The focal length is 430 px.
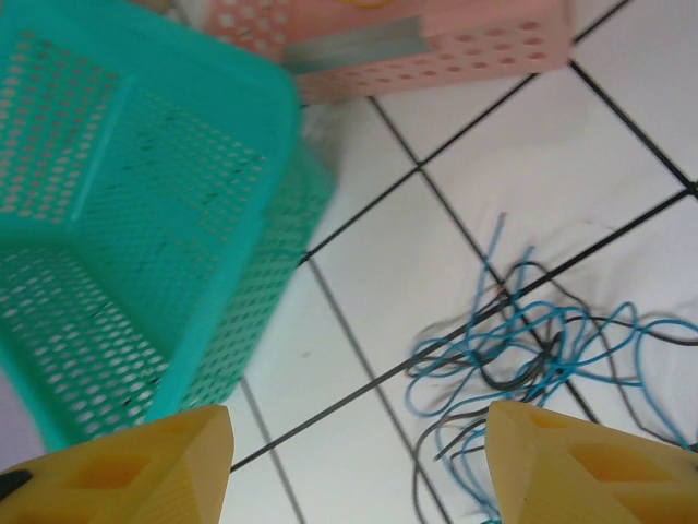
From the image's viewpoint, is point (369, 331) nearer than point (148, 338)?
Yes

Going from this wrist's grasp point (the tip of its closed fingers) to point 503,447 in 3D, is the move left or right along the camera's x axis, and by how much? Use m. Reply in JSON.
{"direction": "right", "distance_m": 0.028}

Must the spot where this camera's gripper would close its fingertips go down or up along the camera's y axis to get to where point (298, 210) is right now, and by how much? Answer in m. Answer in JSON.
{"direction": "up", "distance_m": 0.067}

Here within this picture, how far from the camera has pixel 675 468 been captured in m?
0.062

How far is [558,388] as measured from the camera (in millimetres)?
226

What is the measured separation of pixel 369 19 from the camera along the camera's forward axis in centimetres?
29.9

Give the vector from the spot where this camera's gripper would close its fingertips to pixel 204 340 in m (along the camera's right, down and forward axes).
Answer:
(-0.073, 0.002, 0.118)

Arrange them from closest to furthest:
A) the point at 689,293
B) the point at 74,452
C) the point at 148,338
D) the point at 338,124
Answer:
the point at 74,452 → the point at 689,293 → the point at 338,124 → the point at 148,338

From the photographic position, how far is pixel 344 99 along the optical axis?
30.5 centimetres

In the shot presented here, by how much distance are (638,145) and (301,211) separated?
183 mm

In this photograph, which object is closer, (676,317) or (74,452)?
(74,452)

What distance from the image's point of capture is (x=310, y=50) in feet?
0.720

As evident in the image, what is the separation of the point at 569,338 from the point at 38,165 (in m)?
0.481

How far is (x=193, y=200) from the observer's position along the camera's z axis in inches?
14.59

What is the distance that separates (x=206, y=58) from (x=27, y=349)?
24.8 cm

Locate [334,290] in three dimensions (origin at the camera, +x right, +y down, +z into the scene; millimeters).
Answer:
(-10, 17, 298)

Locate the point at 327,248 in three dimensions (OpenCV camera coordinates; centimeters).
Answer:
(-1.5, -1.3, 30.4)

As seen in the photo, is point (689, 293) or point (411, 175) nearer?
point (689, 293)

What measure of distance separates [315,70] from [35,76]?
0.314 m

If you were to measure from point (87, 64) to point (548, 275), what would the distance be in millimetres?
440

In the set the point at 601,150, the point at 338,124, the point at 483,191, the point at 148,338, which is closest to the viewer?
the point at 601,150

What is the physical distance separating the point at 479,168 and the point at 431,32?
9.1 centimetres

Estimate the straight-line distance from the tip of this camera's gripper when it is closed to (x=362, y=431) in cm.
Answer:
19.9

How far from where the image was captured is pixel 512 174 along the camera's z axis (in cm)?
24.7

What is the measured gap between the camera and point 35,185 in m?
0.422

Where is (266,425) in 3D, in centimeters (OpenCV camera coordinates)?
(-6.0, 11.7, 31.6)

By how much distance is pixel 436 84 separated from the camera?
10.58 inches
